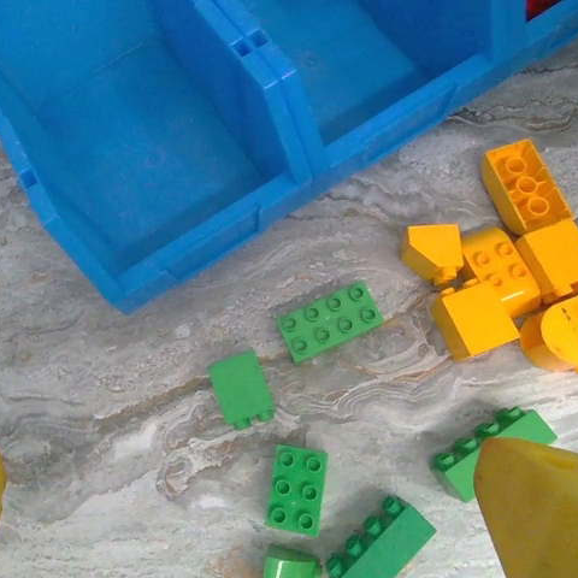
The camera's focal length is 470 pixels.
> Suppose the picture is shown in a mirror. Does the blue tray at <166, 127> then appear on the left?
no
> To slide the blue tray at <166, 127> away from the centre of the photo, which side of it should you push on, right or left?
right
> If the gripper swept sideways toward the dark green plastic lego brick at <342, 316>, which of its sides, left or right, would the gripper reach first, as seen from the camera?
left
> In the unaltered camera image, is the dark green plastic lego brick at <342, 316> to the right or left of the gripper?
right
